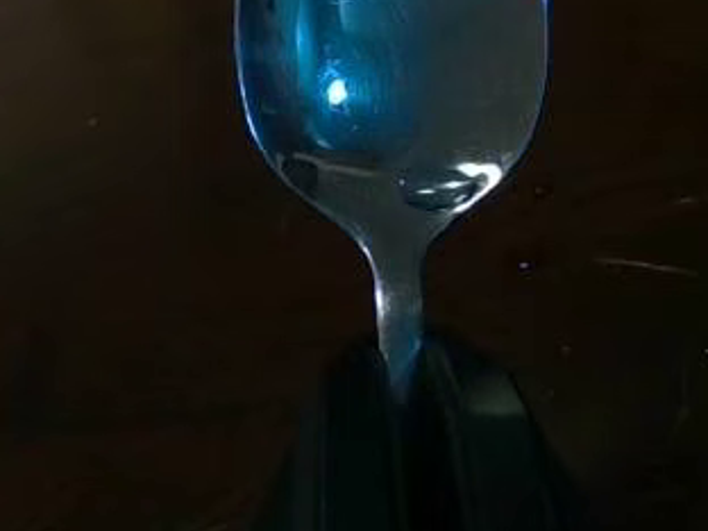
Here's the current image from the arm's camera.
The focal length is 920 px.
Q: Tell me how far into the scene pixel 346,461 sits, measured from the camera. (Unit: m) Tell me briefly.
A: The depth of pixel 346,461 is 0.081 meters.
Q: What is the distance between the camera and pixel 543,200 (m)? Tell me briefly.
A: Seen from the camera, pixel 543,200 lies at a depth of 0.220 meters.
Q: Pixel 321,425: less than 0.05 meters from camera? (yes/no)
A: no
